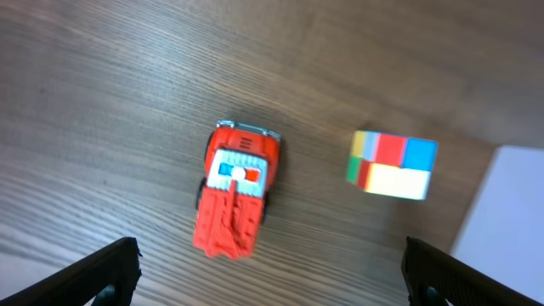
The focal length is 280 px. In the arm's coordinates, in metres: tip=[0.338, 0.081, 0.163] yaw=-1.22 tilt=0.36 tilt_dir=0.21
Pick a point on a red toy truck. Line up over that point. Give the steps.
Red toy truck: pixel (242, 150)
Going straight down, the gripper lands at: (263, 186)
Offset right in the image ≈ -0.016 m
Offset up in the image ≈ 0.025 m
Image right, in the arm's axes = (cos(yaw), sin(yaw)) = (cos(-1.22), sin(-1.22)) = (0.344, -0.939)
Image up, in the arm's axes = (-sin(yaw), cos(yaw)) = (0.939, 0.344)
Move = offset right × image right + offset up × image up = -0.016 × (0.344, -0.939) + 0.025 × (0.939, 0.344) = (0.018, 0.024) m
Goal = tip + move = (0.338, 0.081) + (0.018, 0.024) = (0.356, 0.105) m
Length of the move = √(0.018² + 0.024²) = 0.030 m
Lined up before moving (within 0.02 m)? 0.030 ≥ 0.02, so no
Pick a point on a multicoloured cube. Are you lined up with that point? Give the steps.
Multicoloured cube: pixel (392, 158)
Going straight down, the gripper lands at: (263, 186)
Offset right in the image ≈ 0.102 m
Offset up in the image ≈ 0.019 m
Image right, in the arm's axes = (cos(yaw), sin(yaw)) = (cos(-1.22), sin(-1.22)) = (0.344, -0.939)
Image up, in the arm's axes = (-sin(yaw), cos(yaw)) = (0.939, 0.344)
Move = offset right × image right + offset up × image up = 0.102 × (0.344, -0.939) + 0.019 × (0.939, 0.344) = (0.053, -0.089) m
Goal = tip + move = (0.338, 0.081) + (0.053, -0.089) = (0.391, -0.008) m
Length of the move = √(0.053² + (-0.089)²) = 0.104 m
Lined up (within 0.02 m)? 0.104 ≥ 0.02, so no
